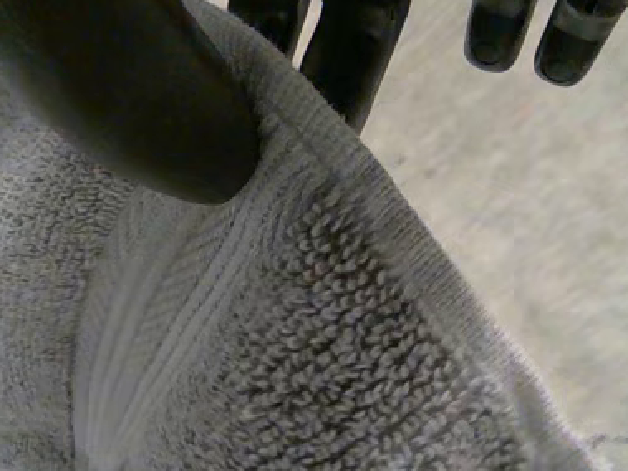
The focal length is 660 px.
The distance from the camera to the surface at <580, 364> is 26.0 inches.
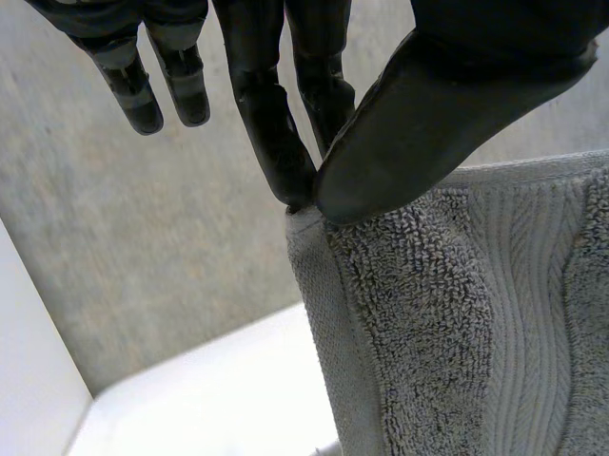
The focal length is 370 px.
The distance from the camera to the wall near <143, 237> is 27.4 inches.
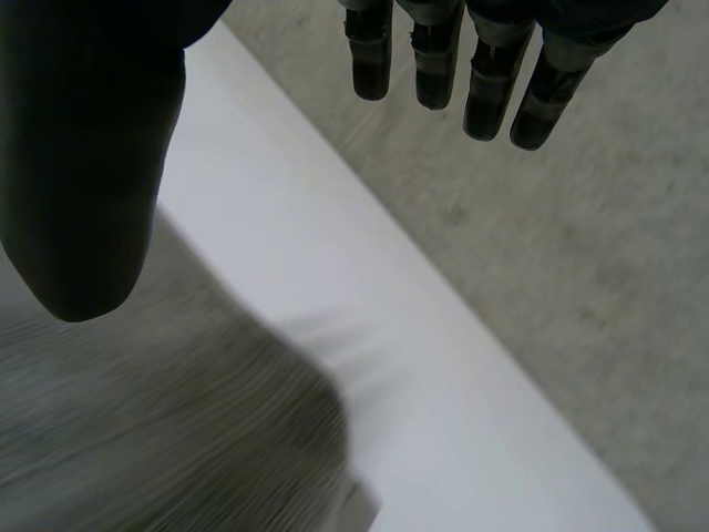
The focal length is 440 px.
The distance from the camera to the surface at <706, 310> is 18.0 inches.
